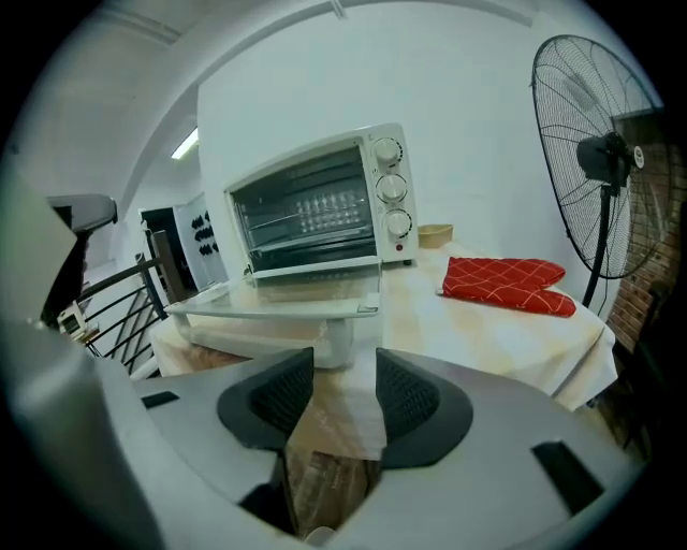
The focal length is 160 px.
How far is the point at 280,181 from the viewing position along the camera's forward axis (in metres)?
0.350

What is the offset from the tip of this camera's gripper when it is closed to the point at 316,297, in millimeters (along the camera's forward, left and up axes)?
(161, 40, 8)

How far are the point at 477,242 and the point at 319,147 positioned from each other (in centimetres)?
71.3

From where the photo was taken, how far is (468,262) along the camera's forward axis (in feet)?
0.809

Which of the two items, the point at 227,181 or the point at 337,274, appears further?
the point at 227,181

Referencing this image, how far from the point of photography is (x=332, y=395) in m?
0.107

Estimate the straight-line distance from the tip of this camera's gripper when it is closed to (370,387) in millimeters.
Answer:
47

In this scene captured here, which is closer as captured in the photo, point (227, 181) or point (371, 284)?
point (371, 284)

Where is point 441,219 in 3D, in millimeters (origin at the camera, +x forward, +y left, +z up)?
(590, -401, 208)

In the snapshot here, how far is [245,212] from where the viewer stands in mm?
373

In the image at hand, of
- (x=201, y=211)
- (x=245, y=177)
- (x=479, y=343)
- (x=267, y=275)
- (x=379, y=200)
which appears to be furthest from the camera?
(x=201, y=211)

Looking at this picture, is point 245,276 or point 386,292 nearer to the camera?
point 386,292

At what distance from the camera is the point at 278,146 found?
0.605 meters

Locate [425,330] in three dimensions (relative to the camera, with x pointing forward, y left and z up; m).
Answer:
(0.151, -0.084, -0.062)

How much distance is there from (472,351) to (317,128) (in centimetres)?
83.6

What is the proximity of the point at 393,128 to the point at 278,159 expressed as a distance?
22.1 centimetres

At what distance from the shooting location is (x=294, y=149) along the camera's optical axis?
259 millimetres

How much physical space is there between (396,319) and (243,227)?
0.404 m

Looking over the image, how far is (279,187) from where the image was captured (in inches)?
15.34

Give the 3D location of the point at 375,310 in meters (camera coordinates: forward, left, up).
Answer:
(0.106, -0.021, -0.027)

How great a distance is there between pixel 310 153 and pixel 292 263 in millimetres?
244

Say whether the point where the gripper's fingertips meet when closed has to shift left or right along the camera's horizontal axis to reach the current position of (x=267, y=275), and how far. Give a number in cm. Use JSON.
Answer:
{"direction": "left", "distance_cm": 18.0}

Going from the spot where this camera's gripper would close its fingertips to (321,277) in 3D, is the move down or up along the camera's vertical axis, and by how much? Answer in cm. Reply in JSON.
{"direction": "up", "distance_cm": 3.7}

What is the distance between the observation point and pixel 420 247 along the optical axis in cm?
43.0

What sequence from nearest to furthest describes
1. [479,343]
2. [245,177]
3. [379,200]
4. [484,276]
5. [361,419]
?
[361,419], [479,343], [484,276], [379,200], [245,177]

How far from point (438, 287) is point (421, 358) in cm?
14.2

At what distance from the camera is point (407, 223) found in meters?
0.267
